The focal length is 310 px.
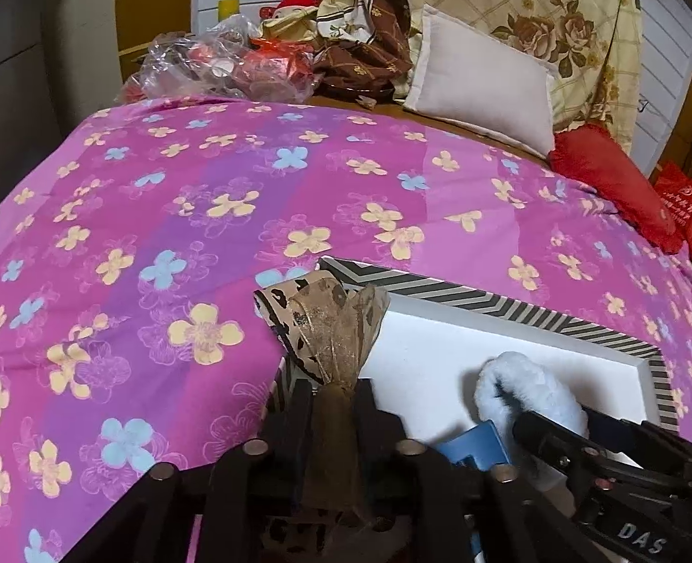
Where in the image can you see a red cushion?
[611,177]

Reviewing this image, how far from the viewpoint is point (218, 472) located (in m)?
0.058

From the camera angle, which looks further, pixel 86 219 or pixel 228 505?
pixel 86 219

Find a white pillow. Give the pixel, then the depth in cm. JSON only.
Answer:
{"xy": [486, 87], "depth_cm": 57.9}

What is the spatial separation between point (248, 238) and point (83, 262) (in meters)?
0.159

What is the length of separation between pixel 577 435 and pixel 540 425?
21 millimetres

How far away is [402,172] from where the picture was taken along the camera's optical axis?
33.8cm

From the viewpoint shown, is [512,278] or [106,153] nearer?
[512,278]

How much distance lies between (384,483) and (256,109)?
1.757ft

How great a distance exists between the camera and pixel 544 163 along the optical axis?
603 millimetres

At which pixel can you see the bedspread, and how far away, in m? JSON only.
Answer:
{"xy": [185, 233], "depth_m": 0.233}

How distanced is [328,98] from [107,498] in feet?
2.457

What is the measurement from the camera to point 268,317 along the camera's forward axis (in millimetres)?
141

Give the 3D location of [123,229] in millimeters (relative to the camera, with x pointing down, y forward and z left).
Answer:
(-53, 230, 205)

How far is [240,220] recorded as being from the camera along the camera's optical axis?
0.250 metres

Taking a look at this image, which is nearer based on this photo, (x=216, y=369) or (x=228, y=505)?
(x=228, y=505)

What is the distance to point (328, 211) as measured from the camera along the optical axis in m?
0.271

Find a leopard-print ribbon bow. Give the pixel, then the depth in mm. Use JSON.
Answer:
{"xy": [320, 318], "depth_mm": 140}

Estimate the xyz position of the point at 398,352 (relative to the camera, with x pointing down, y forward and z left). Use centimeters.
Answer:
(4.3, 18.3, -3.2)

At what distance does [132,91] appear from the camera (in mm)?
504

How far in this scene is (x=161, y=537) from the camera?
0.120ft
